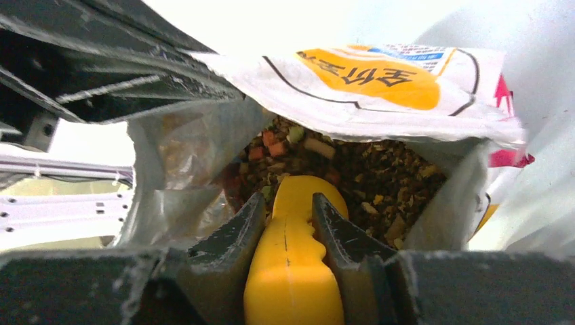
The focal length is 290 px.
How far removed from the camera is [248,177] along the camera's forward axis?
302 millimetres

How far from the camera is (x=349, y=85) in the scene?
0.424ft

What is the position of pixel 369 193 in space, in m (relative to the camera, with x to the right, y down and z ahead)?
(0.073, 0.028, 0.268)

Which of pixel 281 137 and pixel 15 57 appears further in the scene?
pixel 281 137

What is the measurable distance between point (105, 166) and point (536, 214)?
2.920ft

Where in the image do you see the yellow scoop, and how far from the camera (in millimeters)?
[293, 271], 71 millimeters

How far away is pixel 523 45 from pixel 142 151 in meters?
0.369

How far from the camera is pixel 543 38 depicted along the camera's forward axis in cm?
28.7

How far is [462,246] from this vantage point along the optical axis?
14.4 centimetres

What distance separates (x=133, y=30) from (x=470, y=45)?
1.153 feet

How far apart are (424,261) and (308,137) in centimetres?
25.9

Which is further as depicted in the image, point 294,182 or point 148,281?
point 294,182

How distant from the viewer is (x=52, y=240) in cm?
35.0

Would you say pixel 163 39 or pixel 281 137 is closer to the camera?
pixel 163 39

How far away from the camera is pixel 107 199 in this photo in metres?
0.400

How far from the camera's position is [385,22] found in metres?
0.396

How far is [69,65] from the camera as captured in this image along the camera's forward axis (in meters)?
0.122

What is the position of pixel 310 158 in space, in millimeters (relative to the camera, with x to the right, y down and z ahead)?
(20, -4, 291)
